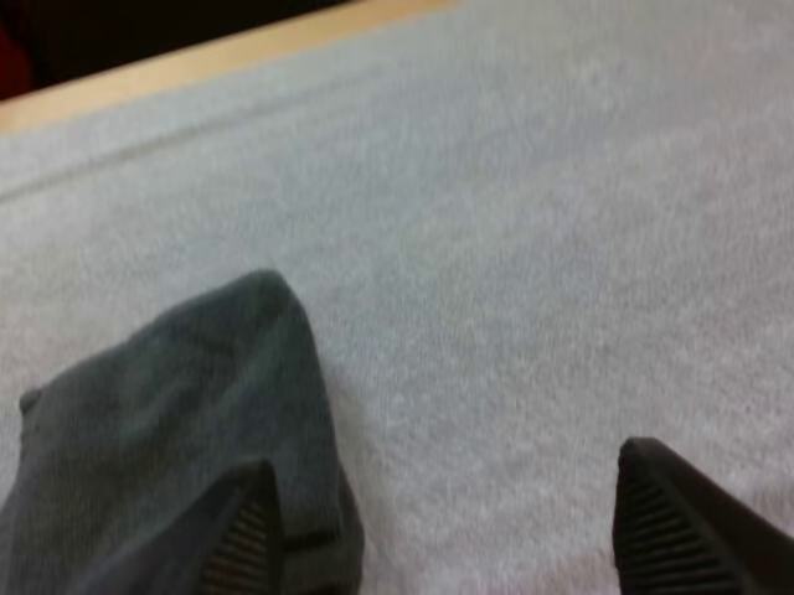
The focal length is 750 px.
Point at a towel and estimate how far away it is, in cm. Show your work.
Pixel: (163, 410)
Edge pixels: (21, 435), (332, 432)
Size in the image = √((332 − 21)² + (435 − 432)²) = 311 px
Real size ≈ 13.1 cm
Depth = focal length × real size ÷ size in the image = 750 × 13.1 ÷ 311 = 31.6 cm
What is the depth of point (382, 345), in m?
0.374
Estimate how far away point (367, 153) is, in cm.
48.5
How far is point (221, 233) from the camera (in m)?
0.443
